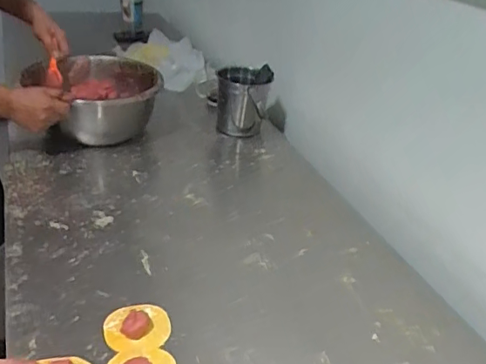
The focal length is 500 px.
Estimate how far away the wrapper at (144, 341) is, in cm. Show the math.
Edges: (102, 330), (171, 323)
Physical size ≈ 8.9 cm
Size in pixels = √((171 − 102)² + (330 − 323)²) = 69 px
Depth = focal length × physical size ÷ size in pixels = 500 × 8.9 ÷ 69 = 64.5 cm
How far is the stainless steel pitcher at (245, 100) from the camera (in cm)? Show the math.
Edges: (245, 67), (245, 137)
Physical size ≈ 15.3 cm
Size in pixels = 137 − 67 = 70 px
Depth = focal length × physical size ÷ size in pixels = 500 × 15.3 ÷ 70 = 109.3 cm
